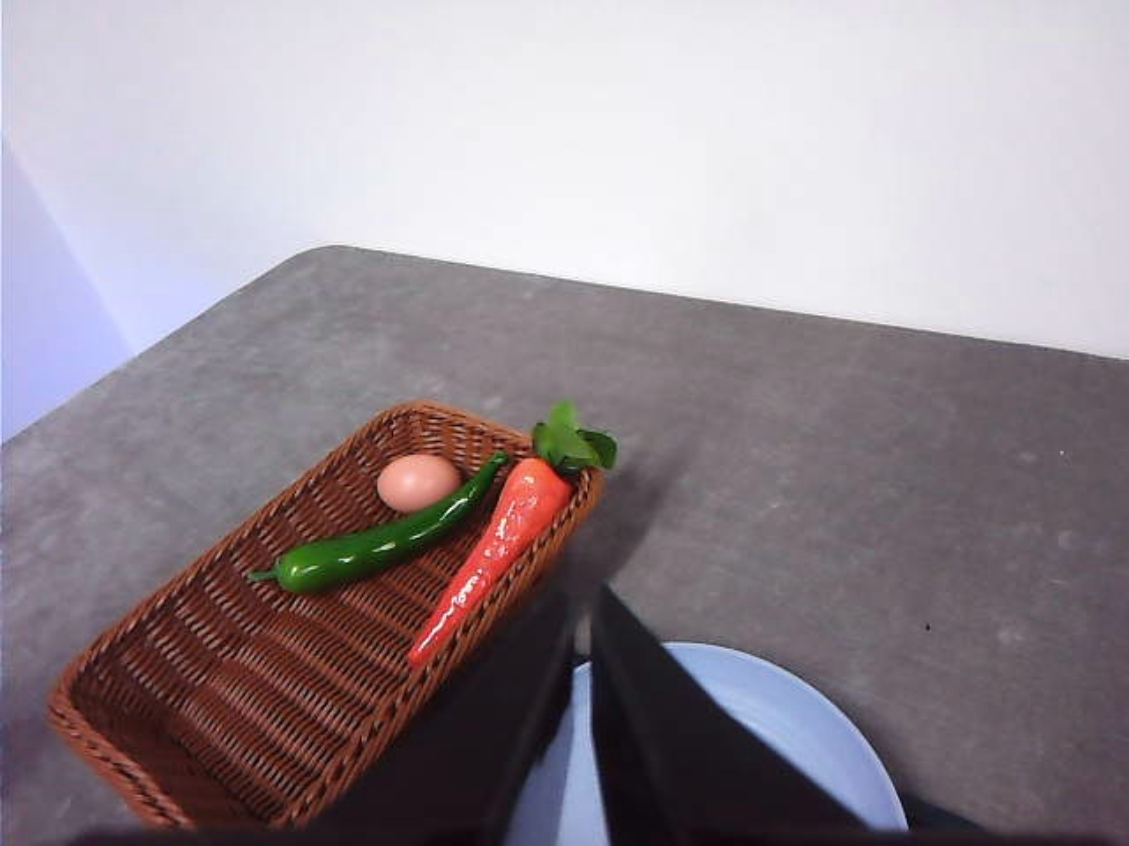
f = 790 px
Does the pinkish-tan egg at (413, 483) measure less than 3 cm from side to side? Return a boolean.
False
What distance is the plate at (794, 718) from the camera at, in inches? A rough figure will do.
16 in.
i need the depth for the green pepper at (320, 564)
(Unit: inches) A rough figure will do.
19 in.
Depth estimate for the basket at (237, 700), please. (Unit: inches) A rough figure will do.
18 in.
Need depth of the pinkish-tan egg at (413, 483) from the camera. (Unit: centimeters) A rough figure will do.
53 cm.
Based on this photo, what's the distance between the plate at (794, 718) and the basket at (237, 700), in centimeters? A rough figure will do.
31 cm.
